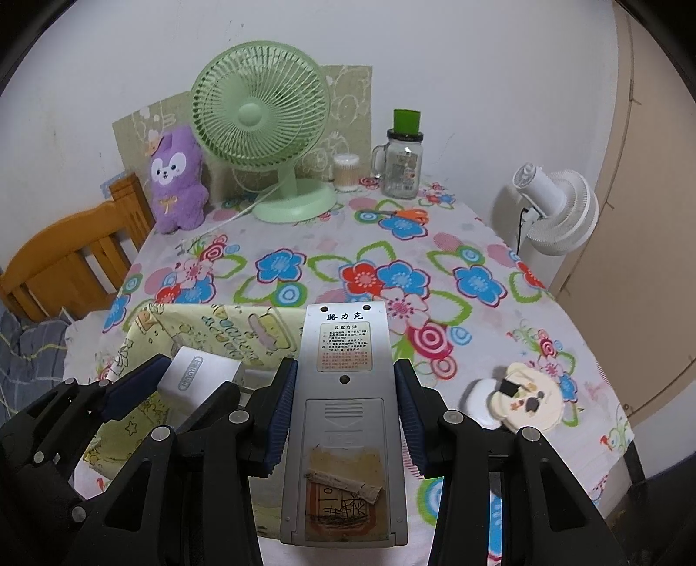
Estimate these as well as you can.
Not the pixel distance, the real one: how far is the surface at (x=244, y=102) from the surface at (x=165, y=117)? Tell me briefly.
0.300m or so.

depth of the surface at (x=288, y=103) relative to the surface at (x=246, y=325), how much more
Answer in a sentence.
The surface at (x=288, y=103) is 0.084m farther back.

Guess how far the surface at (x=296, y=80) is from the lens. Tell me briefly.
Maybe 0.264m.

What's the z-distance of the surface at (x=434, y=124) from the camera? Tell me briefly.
0.539m from the camera.

